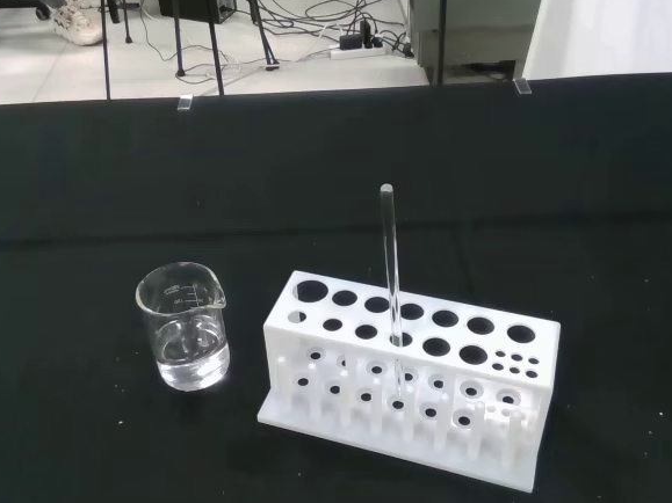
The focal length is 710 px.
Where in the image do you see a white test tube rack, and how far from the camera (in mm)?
[411,372], 564 mm

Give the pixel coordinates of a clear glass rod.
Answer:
(389, 267)

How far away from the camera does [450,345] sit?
0.544m

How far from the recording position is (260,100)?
104.6cm

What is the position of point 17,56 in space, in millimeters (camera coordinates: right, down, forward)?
(-1276, -787, 2885)

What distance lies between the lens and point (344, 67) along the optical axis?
273.4 centimetres

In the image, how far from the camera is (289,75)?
2.697 m

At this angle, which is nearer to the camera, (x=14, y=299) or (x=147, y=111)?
(x=14, y=299)

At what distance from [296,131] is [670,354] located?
1.797 ft

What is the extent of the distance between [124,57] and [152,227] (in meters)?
2.256

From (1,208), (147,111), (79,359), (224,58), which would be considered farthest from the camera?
(224,58)

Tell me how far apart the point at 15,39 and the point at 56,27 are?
18.0cm

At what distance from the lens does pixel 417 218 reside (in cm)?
81.5

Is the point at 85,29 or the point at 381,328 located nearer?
the point at 381,328

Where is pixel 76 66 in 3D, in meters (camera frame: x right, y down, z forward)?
(-1.012, -0.723, 2.796)

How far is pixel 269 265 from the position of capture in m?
0.758

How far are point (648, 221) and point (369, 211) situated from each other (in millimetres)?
311

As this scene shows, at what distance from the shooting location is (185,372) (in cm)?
61.6

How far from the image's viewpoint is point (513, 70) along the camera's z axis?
2.475m

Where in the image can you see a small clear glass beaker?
(183, 326)
